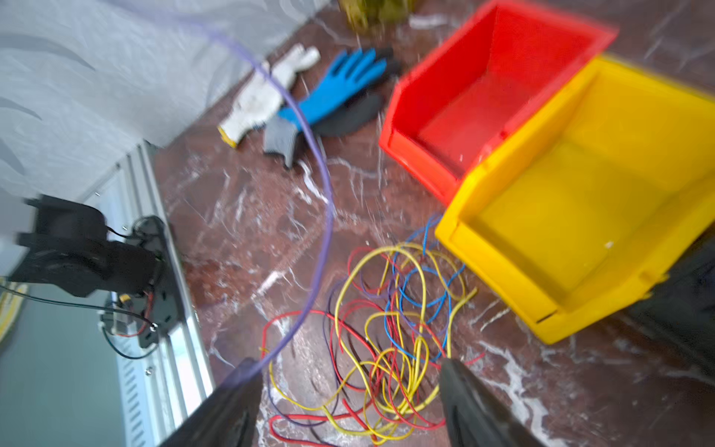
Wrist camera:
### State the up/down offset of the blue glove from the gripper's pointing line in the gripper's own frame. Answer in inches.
Up 4.4 inches

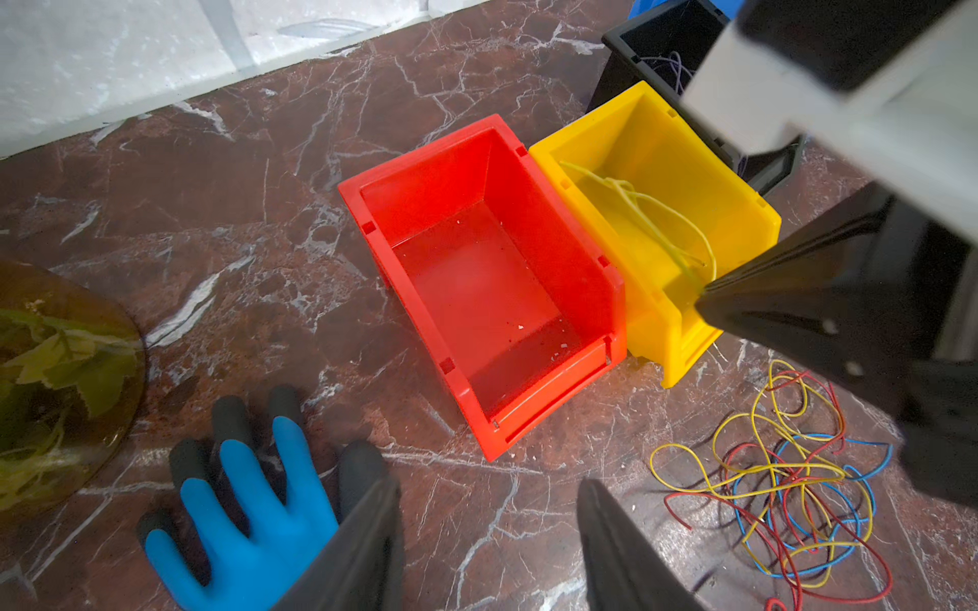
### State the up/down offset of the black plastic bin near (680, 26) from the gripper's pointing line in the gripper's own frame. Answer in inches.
Up 6.4 inches

